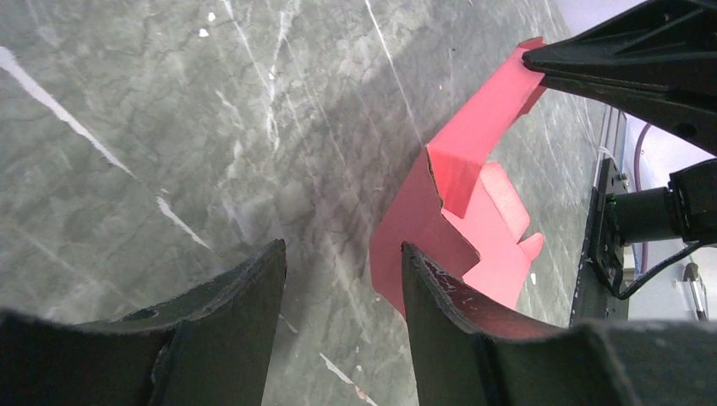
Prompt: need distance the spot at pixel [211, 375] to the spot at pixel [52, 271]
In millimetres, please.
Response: 82mm

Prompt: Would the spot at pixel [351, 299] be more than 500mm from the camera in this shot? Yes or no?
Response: no

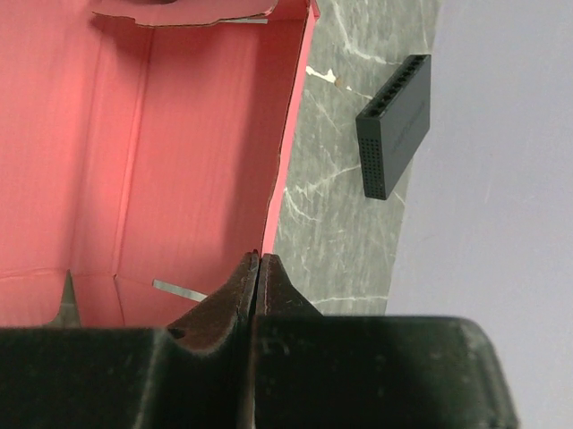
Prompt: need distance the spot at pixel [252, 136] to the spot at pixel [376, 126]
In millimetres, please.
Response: 247mm

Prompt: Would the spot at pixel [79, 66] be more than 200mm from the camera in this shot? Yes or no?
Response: no

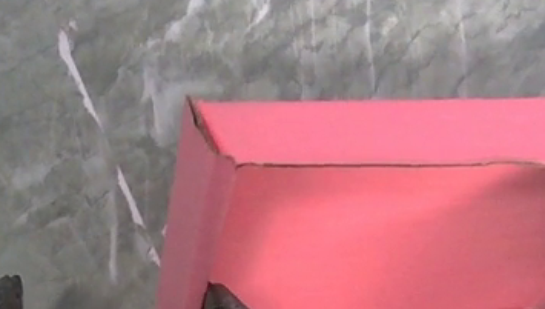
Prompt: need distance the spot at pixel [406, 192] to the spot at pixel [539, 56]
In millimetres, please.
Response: 98mm

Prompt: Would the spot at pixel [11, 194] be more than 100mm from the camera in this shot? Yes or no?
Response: yes

